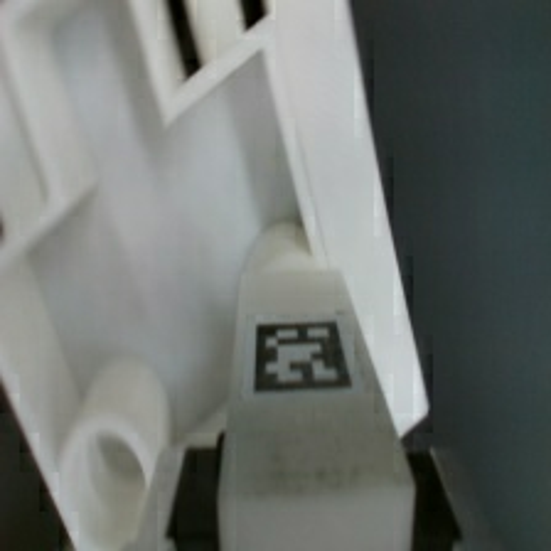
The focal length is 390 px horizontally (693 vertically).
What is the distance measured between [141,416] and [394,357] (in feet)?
0.288

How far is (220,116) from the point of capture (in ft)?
0.461

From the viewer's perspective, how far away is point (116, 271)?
0.481 feet

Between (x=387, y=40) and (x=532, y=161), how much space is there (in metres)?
0.066

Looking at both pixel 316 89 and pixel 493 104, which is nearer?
pixel 316 89

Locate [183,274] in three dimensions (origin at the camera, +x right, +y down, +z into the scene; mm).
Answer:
(-37, 1, 149)

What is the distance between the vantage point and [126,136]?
13.9 cm

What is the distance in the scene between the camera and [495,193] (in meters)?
0.155

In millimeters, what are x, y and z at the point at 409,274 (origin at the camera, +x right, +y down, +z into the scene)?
(53, 1, 158)

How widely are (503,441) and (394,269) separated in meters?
0.090

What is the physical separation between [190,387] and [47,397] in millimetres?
49

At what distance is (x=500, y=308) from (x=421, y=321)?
0.111 feet

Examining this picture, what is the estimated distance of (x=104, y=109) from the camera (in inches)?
5.39

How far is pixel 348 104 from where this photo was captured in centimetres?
11.6

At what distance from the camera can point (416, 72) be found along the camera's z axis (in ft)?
0.476

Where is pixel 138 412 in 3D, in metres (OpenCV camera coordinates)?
(-0.049, 0.028, 0.135)

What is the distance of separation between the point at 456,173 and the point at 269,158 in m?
0.073

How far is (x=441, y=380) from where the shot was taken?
0.167 m

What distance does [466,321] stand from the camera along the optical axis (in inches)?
6.43

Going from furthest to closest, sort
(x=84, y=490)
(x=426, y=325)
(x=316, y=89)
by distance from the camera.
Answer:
(x=426, y=325), (x=84, y=490), (x=316, y=89)

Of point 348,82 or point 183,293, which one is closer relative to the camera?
point 348,82

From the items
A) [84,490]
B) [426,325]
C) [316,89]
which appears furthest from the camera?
[426,325]

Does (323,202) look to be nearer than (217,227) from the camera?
Yes
